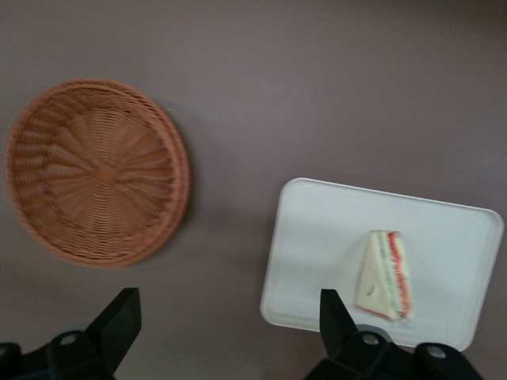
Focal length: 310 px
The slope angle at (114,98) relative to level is 62 deg.
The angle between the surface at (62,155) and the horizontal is 1 deg.
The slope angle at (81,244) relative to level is 52 deg.
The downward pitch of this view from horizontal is 84 deg.
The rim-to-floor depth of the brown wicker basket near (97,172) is 46 mm.
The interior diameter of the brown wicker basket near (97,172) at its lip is 271 mm.
